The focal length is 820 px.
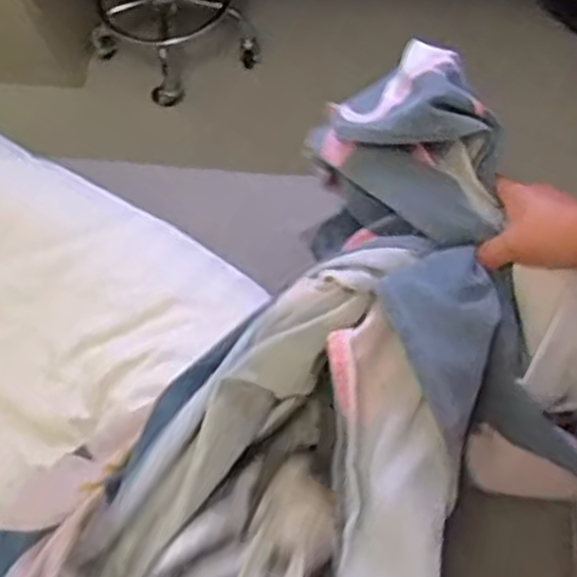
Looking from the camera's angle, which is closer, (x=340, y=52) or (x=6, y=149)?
(x=6, y=149)

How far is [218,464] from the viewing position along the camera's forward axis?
27.23 inches

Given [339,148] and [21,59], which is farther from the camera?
[21,59]

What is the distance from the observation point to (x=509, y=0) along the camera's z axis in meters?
1.550

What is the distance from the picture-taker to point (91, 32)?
150.6 cm

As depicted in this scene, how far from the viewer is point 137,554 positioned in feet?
2.203

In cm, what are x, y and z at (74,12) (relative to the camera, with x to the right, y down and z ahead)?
(-38.9, -50.6, 145.5)

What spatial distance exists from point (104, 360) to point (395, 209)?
36.9cm

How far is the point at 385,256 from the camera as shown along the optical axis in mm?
672

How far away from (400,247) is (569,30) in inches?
45.12

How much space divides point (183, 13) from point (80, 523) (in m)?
1.037

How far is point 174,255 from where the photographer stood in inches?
36.88

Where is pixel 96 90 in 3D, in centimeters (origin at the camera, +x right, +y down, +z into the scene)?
(-37.3, -39.2, 158.4)

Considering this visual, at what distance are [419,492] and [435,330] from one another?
117 millimetres

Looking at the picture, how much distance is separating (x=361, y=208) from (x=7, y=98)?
3.444ft

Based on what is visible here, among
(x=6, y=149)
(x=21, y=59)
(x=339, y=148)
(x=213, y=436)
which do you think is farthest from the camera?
(x=21, y=59)

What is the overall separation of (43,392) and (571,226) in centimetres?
56.3

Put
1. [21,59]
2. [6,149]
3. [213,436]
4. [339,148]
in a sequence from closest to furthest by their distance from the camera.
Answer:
1. [213,436]
2. [339,148]
3. [6,149]
4. [21,59]

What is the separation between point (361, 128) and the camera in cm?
71.8

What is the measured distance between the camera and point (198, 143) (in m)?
1.664

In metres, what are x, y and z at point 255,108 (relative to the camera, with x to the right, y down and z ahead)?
(-0.066, -0.373, 1.646)

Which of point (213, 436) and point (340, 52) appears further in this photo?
point (340, 52)

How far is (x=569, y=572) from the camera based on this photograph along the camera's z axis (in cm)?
81.0
